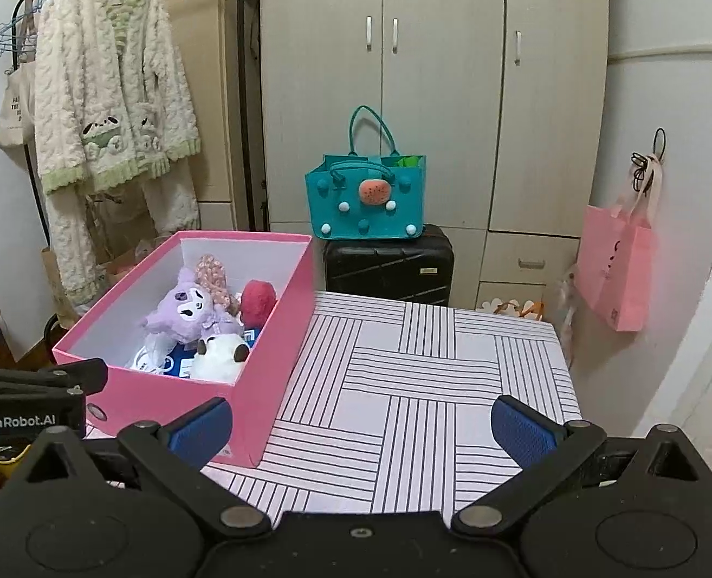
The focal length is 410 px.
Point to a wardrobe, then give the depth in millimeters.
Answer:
(432,70), 990 millimeters

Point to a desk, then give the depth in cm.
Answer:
[421,384], 43.1 cm

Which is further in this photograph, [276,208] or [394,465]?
[276,208]

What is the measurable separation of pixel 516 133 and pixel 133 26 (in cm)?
115.2

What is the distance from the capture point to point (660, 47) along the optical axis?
0.650 metres

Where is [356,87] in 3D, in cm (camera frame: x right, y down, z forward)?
(0.1, -56.4, 103.0)

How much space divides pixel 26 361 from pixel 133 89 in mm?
1117

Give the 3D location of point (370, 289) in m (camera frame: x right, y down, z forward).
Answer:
(0.040, 0.001, 1.082)

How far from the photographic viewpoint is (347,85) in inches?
40.48

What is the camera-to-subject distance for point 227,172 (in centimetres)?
128.6

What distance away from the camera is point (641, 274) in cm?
75.3

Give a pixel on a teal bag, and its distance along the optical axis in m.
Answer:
(367, 200), 0.976 m

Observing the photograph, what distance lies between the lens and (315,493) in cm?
30.8

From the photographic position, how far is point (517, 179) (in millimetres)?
1126

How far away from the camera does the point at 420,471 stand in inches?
12.95

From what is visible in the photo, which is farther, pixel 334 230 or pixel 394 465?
pixel 334 230

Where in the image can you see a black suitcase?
(388, 265)

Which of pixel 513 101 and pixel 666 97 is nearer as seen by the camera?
pixel 666 97

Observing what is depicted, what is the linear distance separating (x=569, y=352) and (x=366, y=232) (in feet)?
2.623

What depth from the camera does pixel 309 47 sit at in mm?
975

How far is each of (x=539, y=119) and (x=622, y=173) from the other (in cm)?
28.7

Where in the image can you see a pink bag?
(616, 265)
